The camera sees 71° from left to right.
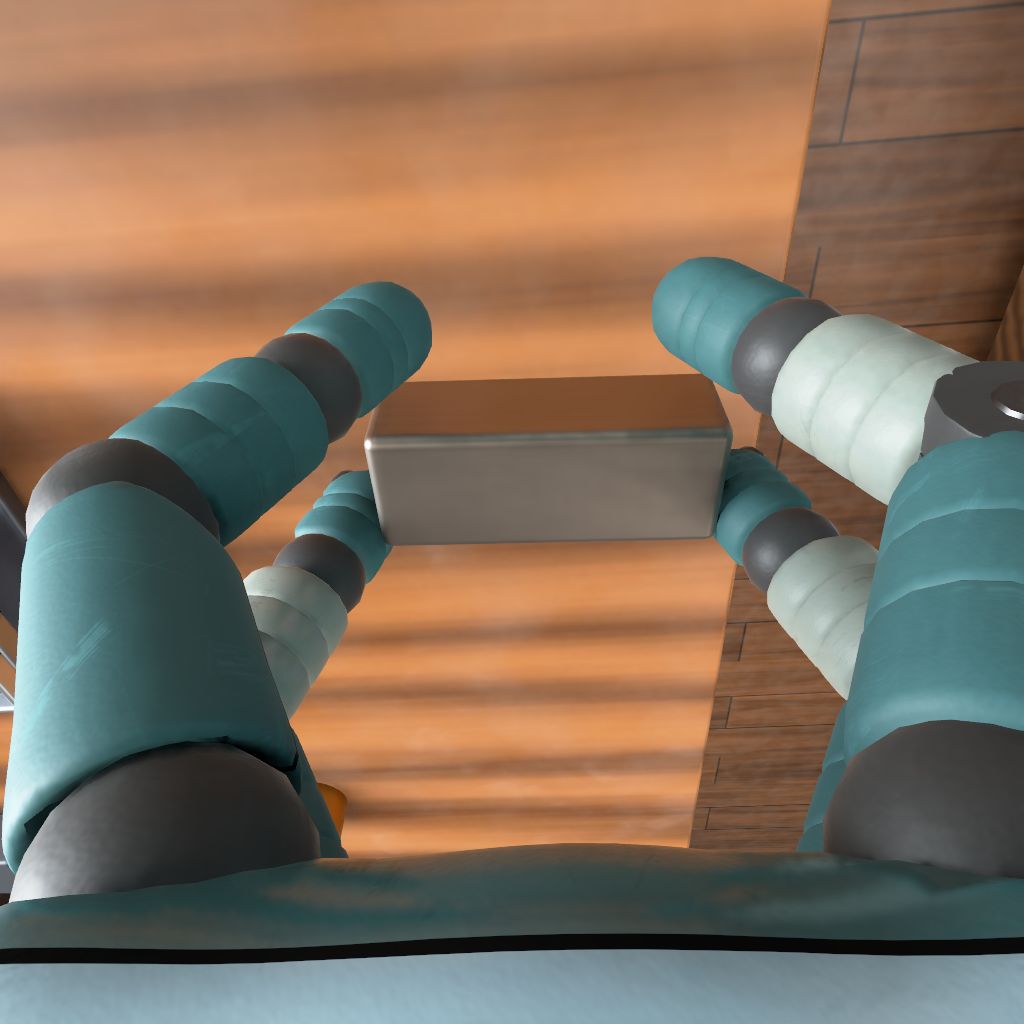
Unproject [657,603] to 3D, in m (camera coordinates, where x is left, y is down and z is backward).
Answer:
(-0.056, 0.035, -0.276)

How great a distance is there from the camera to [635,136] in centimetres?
17.0

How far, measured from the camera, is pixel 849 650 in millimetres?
100

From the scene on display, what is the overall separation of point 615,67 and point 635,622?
19.0 cm

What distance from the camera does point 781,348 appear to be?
3.56 inches

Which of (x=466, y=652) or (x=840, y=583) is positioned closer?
(x=840, y=583)

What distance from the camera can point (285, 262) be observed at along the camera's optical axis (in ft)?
0.625

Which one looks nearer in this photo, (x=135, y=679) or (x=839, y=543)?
(x=135, y=679)

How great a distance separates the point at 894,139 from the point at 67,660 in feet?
3.591

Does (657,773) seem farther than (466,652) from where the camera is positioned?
Yes

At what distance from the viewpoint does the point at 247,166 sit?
0.175 m

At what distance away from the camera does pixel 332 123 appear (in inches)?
6.65

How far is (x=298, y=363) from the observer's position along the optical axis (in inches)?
3.71

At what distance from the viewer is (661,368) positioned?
21.0 centimetres

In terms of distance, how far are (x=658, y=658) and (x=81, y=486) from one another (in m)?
0.256

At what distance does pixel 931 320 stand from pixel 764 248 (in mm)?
1047

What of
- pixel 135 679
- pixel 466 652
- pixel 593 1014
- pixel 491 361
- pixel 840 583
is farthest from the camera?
pixel 466 652

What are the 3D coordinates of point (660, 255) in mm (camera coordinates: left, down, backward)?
(-39, -67, -189)

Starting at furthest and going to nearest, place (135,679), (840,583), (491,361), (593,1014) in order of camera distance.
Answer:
(491,361) → (840,583) → (135,679) → (593,1014)

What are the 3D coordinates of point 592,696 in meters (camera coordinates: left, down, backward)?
(-0.035, 0.081, -0.315)

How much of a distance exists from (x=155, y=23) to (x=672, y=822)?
39.5 cm

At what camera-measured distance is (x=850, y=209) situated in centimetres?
95.3

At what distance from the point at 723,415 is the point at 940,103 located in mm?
1016
